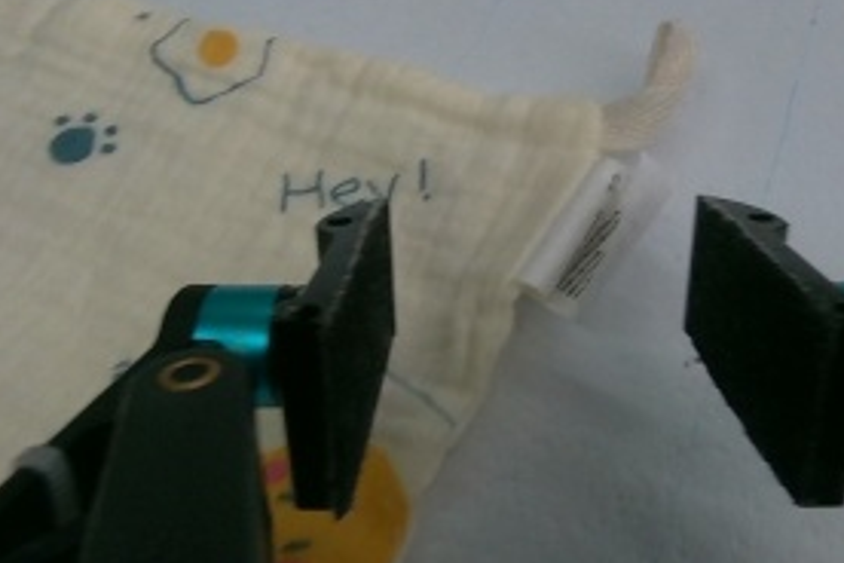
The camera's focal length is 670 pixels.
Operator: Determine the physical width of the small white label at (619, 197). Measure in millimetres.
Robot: 15
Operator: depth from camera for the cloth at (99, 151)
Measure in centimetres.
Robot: 15.0
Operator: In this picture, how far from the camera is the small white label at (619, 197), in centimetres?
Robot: 13.8
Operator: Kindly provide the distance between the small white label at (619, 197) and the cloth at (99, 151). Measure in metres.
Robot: 0.116
